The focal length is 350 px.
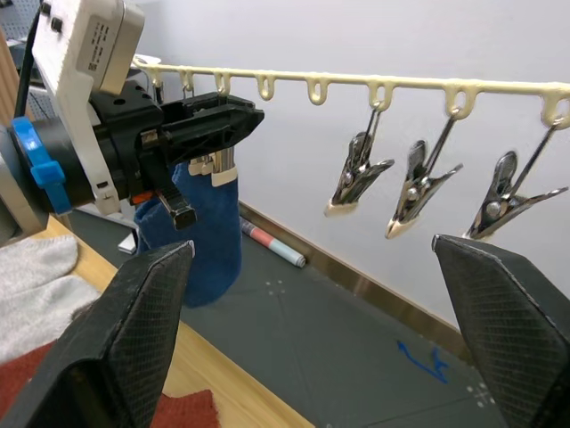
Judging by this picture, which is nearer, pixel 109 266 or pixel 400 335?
pixel 109 266

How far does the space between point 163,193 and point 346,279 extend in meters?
1.017

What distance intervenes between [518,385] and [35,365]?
0.356 m

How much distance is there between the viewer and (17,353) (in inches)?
11.92

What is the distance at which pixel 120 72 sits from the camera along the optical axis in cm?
15.8

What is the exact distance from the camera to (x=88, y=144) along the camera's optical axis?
161mm

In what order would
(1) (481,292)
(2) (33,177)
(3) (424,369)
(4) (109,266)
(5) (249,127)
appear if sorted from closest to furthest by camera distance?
1. (1) (481,292)
2. (2) (33,177)
3. (5) (249,127)
4. (4) (109,266)
5. (3) (424,369)

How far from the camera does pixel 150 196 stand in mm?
200

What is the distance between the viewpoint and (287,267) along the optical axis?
1.196 metres

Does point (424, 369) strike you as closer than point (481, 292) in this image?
No

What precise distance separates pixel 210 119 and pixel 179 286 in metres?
0.132

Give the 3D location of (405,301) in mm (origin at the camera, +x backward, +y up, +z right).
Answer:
(-1022, -259, 350)

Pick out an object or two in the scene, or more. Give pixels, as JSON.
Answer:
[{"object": "blue sock", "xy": [202, 234]}]

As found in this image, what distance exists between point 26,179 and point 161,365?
0.442ft

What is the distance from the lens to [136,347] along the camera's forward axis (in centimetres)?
6.6

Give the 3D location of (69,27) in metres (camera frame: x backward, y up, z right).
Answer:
(-0.130, 0.070, -0.082)

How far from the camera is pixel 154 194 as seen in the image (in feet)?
0.659

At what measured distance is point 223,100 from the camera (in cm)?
22.3
